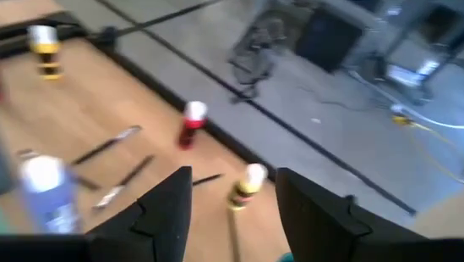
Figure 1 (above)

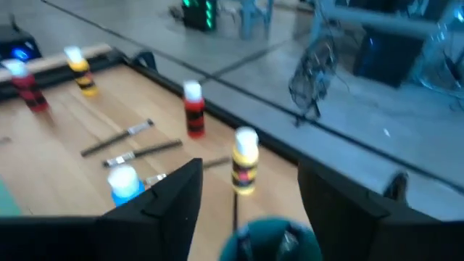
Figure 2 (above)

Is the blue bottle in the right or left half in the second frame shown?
left

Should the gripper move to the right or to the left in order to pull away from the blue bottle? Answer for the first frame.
right

